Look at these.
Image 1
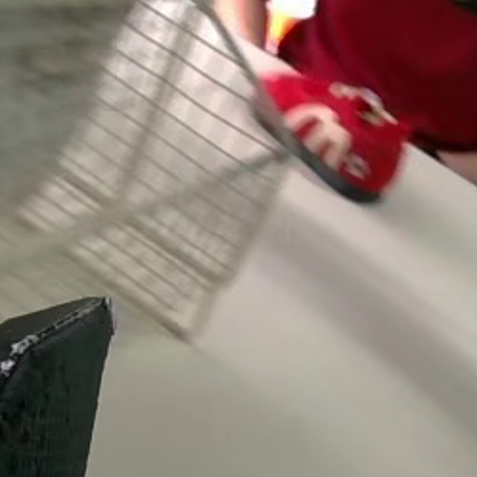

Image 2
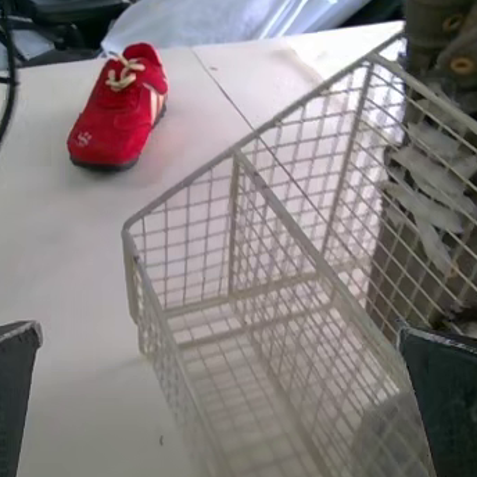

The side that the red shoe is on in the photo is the left.
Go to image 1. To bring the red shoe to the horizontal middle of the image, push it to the left.
